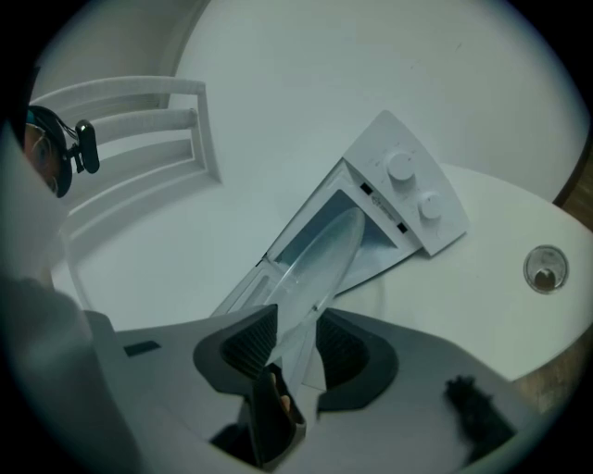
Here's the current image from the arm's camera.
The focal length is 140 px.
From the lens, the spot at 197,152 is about 766 millimeters away.
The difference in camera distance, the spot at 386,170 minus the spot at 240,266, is -450 millimeters.
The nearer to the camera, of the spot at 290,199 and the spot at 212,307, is the spot at 212,307.
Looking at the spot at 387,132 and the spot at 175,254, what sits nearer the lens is the spot at 387,132.
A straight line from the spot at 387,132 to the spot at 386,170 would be 53 millimeters long.
